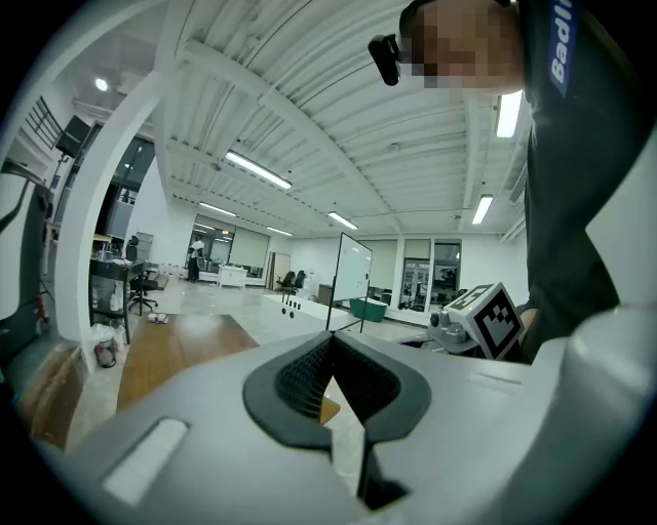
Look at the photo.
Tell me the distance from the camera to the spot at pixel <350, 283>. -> About 7.3 feet.
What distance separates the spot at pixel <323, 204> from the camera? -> About 12.9 feet.
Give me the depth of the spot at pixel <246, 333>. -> About 2.6 feet.
